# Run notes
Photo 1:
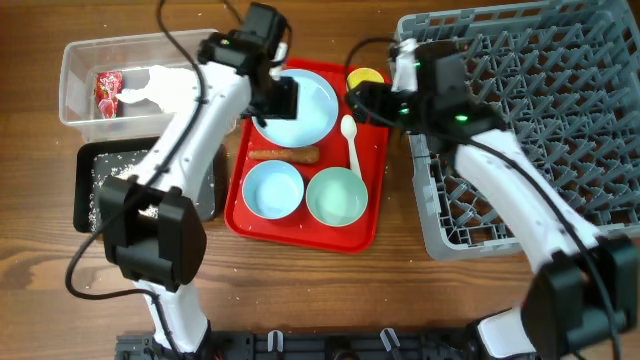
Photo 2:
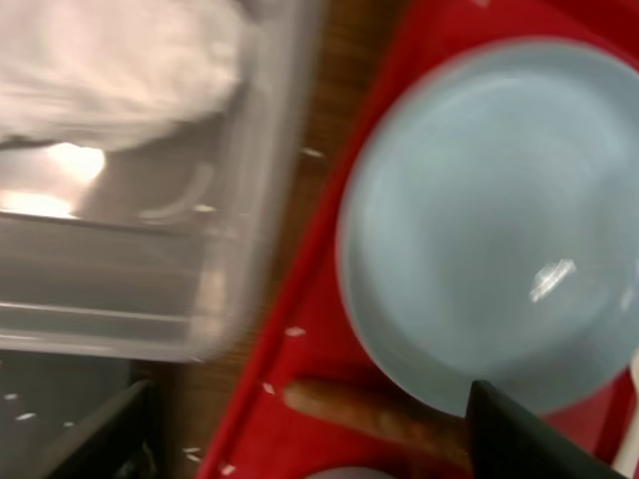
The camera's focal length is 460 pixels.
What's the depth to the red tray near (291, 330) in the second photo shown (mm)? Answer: 231
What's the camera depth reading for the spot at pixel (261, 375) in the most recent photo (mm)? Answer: 234
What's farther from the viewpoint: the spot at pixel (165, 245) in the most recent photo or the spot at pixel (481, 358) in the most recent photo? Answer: spot at pixel (481, 358) in the most recent photo
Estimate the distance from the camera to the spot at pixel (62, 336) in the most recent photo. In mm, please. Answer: 214
